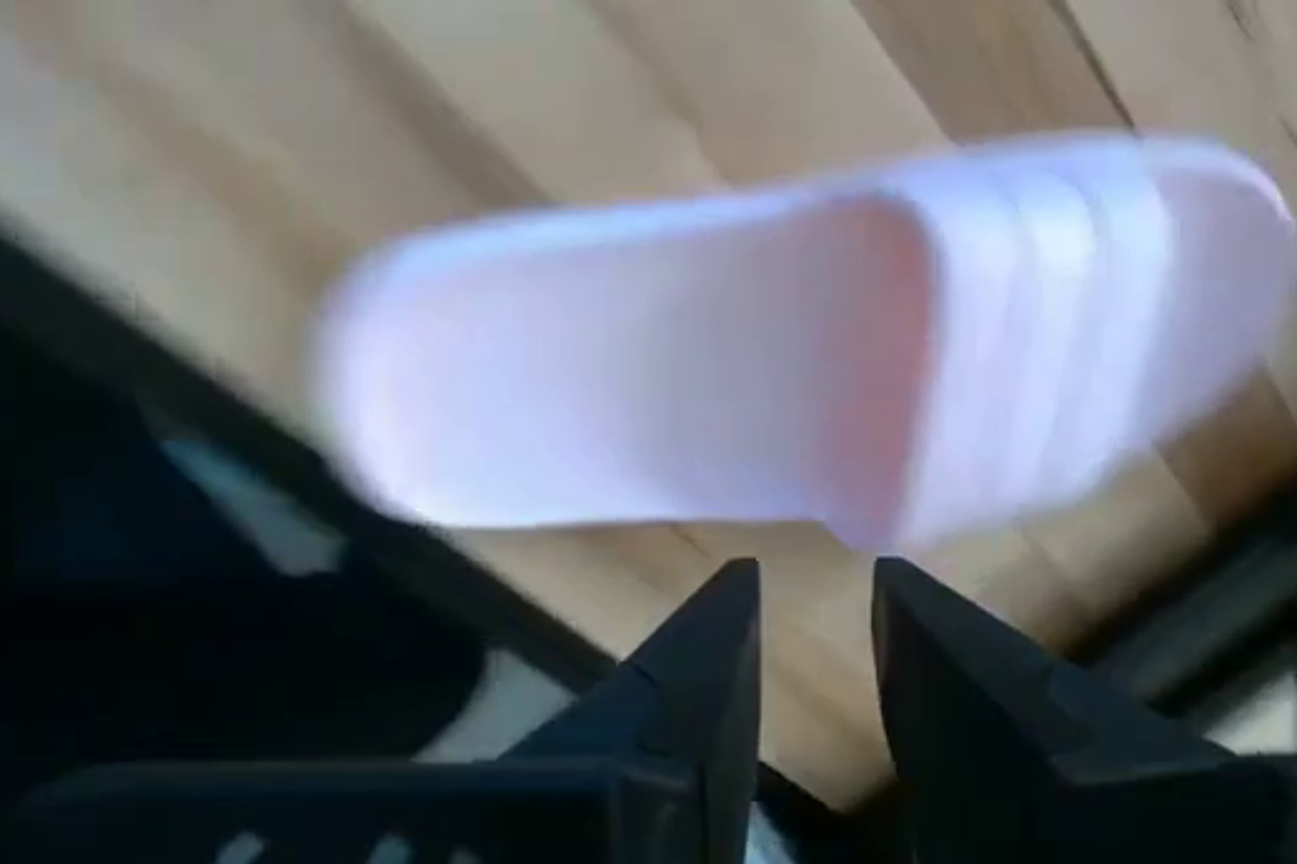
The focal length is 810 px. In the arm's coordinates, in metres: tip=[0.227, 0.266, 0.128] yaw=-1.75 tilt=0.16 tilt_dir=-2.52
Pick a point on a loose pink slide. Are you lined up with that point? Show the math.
Loose pink slide: at (812, 339)
Spot straight below the gripper: (738, 327)
Gap right in the picture ≈ 0.019 m
Gap up in the picture ≈ -0.002 m
Picture right, in the arm's axes = (cos(yaw), sin(yaw)) = (cos(-1.75), sin(-1.75)) = (-0.178, -0.984)
Picture up, in the arm's axes = (-sin(yaw), cos(yaw)) = (0.984, -0.178)
Move = gap right · picture right + gap up · picture up = 0.019 · (-0.178, -0.984) + (-0.002) · (0.984, -0.178) = (-0.005, -0.018) m
Goal = tip + move = (0.227, 0.266) + (-0.005, -0.018) = (0.222, 0.248) m
Distance to move = √((-0.005)² + (-0.018)²) = 0.019 m
Lined up (within 0.02 m)? 0.019 < 0.02, so yes
